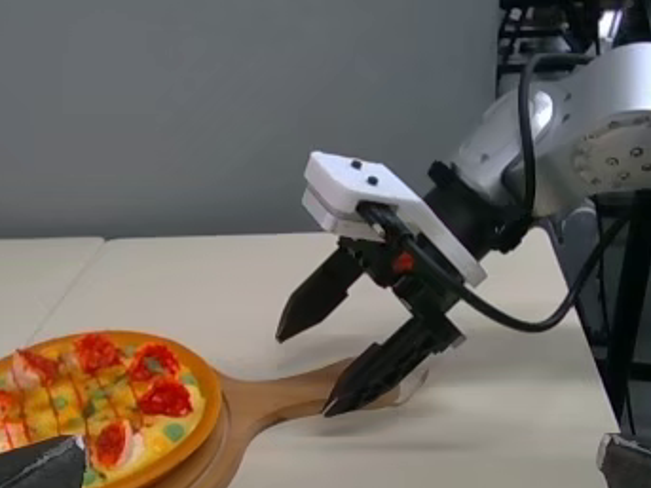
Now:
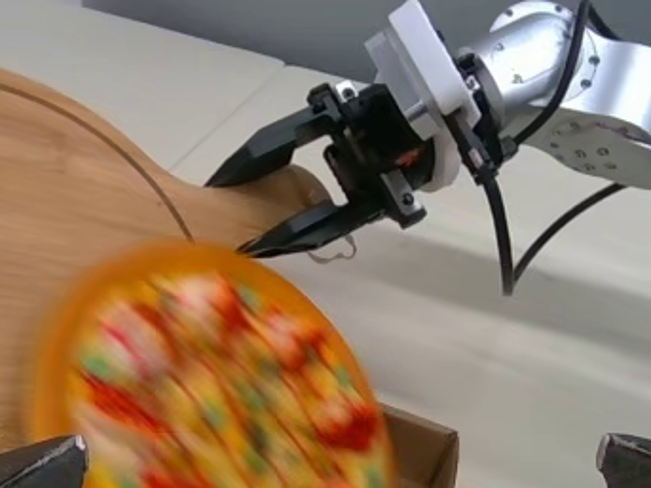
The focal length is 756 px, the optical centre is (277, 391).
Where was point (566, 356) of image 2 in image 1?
[494, 454]
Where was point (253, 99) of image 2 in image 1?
[86, 282]
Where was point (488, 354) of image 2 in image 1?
[409, 481]
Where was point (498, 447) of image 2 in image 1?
out of view
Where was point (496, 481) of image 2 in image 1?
out of view
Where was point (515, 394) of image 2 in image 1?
out of view
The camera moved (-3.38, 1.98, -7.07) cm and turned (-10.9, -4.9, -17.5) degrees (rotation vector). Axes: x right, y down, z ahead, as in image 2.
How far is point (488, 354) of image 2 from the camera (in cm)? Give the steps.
In image 1: (409, 481)
Lens distortion: small
With the camera's turn undone = (409, 481) rotated by (10.9, 4.9, 17.5) degrees = (463, 385)
Parallax in y = 385 − 354 = 31 px
Pixels from centre = 385 − 391 = -6 px
Depth = (focal length × move down − pixels from centre × move ahead) ÷ parallax = (756 × 1.98 − (-6) × (-7.07)) ÷ 31 = (1496.88 − 42.42) ÷ 31 = 1454.46 ÷ 31 = 46.9 cm
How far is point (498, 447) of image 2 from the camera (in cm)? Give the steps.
In image 1: out of view, so can't triangulate
Estimated depth ≈ 40.9 cm
